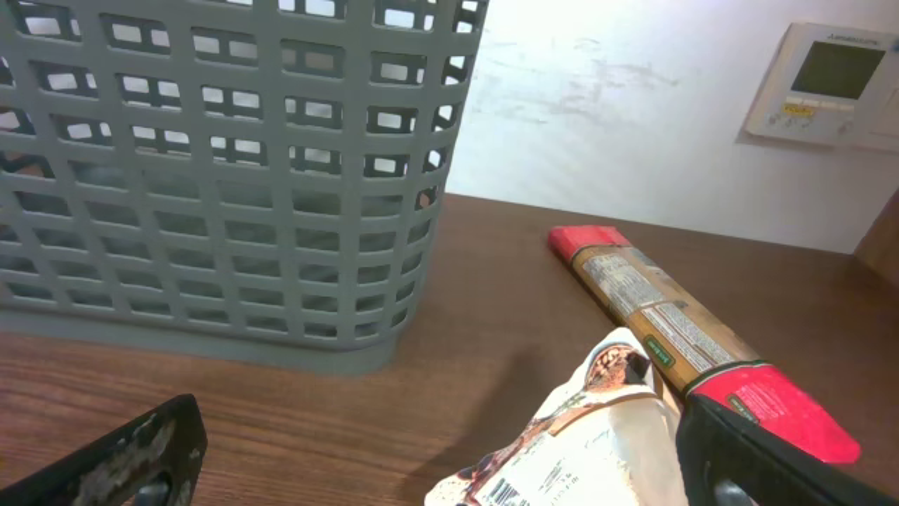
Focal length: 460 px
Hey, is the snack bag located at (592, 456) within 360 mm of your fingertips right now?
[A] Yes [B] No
A
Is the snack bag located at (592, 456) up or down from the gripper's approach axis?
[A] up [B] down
B
